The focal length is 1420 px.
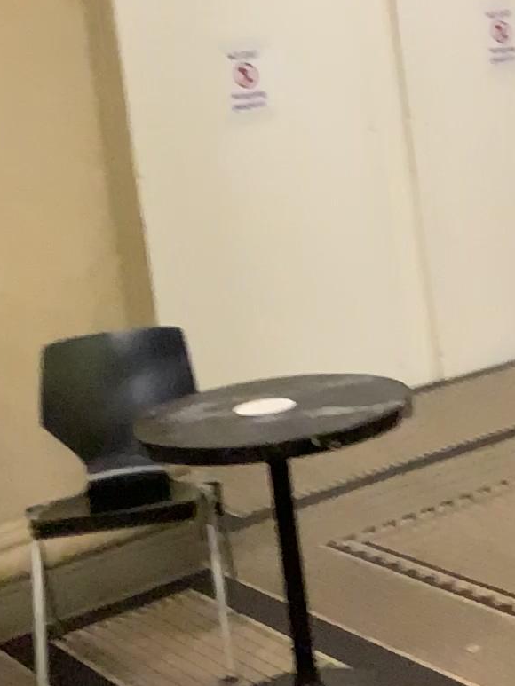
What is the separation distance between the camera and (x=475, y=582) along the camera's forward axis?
405 cm

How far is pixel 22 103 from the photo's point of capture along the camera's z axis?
164 inches

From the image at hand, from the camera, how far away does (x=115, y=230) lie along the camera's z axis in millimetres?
4402

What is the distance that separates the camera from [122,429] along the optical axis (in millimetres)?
3990

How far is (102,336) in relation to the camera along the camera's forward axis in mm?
4189

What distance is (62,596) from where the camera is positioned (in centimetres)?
426
